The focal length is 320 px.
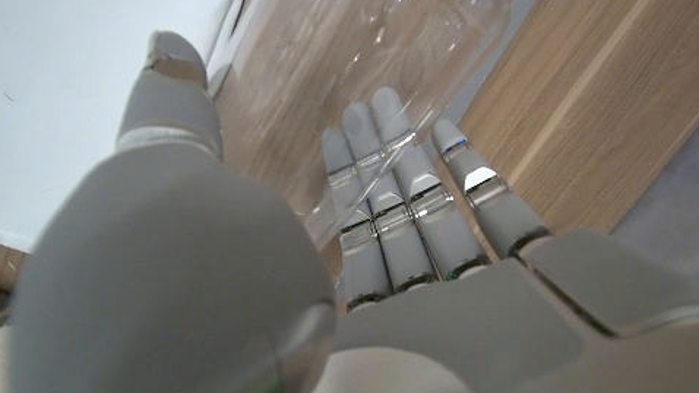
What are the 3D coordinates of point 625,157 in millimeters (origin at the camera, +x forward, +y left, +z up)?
(339, -305, 40)

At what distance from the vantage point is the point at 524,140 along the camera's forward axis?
1.014 ft

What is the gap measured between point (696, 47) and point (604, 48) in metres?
0.12

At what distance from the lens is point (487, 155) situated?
306 mm

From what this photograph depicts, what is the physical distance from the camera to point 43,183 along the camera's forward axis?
0.790 feet

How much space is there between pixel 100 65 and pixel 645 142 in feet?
1.64

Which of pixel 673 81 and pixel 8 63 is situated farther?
pixel 673 81

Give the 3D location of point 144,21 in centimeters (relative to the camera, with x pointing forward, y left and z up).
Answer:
(21.7, 12.8, 10.1)

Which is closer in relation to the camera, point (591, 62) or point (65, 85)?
point (65, 85)

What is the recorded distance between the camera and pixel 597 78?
11.74 inches

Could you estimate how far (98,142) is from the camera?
0.24 metres

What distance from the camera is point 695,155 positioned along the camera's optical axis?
339mm

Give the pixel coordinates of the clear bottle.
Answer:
(395, 19)

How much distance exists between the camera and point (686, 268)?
30.1 cm

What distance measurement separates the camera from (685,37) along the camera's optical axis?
30.0 cm

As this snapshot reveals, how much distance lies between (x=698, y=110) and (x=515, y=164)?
22.8 cm

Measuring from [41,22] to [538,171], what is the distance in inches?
15.86

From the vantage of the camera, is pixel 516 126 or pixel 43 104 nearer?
pixel 43 104
